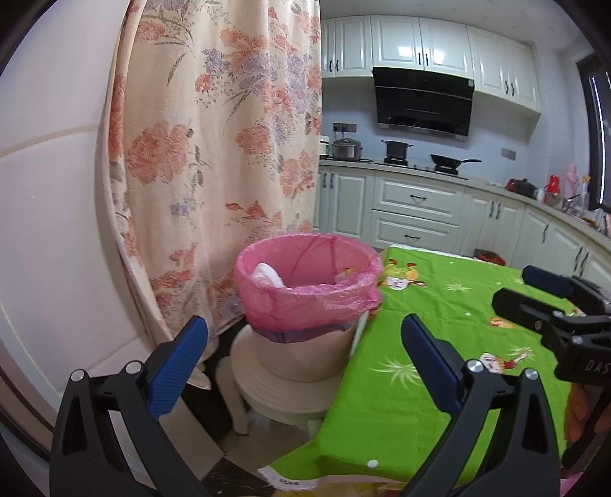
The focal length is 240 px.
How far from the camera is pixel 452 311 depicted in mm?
365

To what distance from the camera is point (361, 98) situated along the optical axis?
1985 mm

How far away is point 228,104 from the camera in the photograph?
15.22 inches

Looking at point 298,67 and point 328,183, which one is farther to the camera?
point 328,183

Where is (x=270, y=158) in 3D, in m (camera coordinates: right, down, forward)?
(-0.073, -0.203, 0.484)

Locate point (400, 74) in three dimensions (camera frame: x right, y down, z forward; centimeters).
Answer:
(81.8, -151.1, 146.7)

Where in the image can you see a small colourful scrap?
(346, 273)

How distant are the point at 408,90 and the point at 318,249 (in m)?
1.940

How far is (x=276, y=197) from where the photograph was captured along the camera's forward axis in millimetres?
529

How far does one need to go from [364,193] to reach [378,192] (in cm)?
11.8

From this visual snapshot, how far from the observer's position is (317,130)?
0.713 m

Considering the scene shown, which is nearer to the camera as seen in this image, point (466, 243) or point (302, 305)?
point (302, 305)

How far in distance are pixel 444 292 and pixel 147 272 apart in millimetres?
543

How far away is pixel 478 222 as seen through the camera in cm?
146.4

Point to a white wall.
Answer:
[50,229]

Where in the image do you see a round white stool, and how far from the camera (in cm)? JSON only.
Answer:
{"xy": [283, 398], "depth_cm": 36.3}

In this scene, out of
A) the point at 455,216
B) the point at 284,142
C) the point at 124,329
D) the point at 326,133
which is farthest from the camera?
the point at 326,133

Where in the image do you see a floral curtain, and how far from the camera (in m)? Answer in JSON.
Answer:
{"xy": [214, 153], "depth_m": 0.397}

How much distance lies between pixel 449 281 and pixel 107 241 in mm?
635

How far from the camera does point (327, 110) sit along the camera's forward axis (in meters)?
2.195

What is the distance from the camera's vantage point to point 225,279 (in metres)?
0.503

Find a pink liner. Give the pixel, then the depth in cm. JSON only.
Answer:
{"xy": [306, 291], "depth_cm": 30.0}
